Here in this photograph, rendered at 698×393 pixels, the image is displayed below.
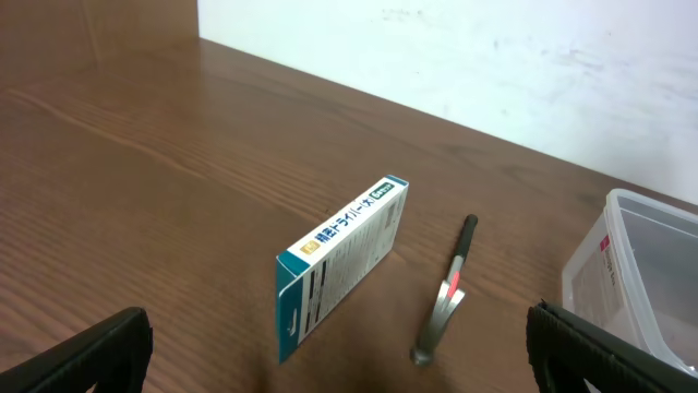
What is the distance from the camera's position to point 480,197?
44.0 cm

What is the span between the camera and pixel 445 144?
0.530 meters

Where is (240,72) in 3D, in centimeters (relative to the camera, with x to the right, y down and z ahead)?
(-18.8, -21.2, 59.9)

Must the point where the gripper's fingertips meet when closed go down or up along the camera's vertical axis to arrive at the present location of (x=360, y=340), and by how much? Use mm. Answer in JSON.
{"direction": "down", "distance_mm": 72}

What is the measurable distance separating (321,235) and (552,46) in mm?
462

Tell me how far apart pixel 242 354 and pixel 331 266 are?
85mm

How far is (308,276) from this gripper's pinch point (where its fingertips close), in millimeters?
117

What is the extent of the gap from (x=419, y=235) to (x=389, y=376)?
15.3cm

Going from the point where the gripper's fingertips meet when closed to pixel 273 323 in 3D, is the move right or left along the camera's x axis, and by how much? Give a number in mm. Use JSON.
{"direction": "left", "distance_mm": 56}

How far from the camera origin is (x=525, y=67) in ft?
1.694

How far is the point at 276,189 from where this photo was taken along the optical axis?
0.379 meters

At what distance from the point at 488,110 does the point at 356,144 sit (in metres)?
0.243

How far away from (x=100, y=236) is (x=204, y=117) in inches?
8.77

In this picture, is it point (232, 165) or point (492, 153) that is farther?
point (492, 153)

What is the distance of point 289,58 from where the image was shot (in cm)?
64.9

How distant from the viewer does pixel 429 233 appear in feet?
1.210

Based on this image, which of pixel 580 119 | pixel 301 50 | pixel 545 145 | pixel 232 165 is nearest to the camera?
pixel 232 165

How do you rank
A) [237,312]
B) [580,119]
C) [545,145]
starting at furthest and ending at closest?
[545,145], [580,119], [237,312]

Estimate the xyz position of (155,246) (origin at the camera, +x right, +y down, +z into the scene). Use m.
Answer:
(-0.163, 0.041, 0.293)

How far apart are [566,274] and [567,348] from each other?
12.59 inches

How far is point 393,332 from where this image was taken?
272 mm

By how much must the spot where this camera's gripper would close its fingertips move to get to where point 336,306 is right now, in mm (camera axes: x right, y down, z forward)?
(-11, 52, 185)

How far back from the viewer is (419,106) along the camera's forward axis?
0.610 metres

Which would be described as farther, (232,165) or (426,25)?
(426,25)

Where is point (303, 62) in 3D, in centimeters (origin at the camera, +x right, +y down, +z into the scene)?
(-8.6, -24.5, 64.4)

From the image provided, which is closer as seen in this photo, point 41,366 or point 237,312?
point 41,366

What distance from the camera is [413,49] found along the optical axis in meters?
0.561
